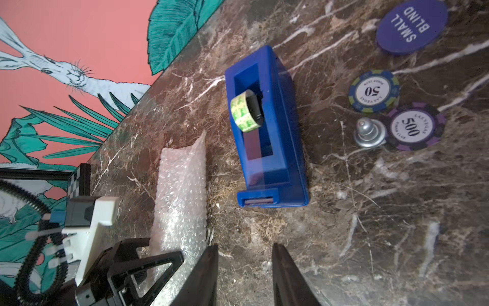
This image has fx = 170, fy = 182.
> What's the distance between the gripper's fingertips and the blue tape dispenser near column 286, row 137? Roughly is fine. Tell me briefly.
About 11 cm straight-line.
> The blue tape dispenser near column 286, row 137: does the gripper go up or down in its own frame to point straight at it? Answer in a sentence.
Move the gripper up.
